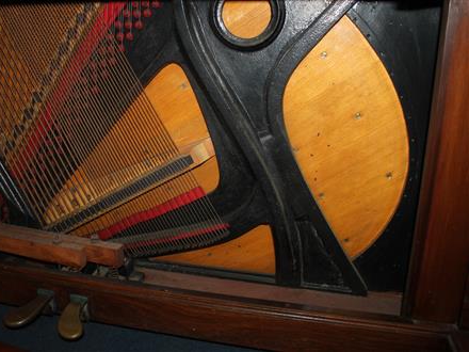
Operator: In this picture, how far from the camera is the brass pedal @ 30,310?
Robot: I'd estimate 80.9 centimeters.
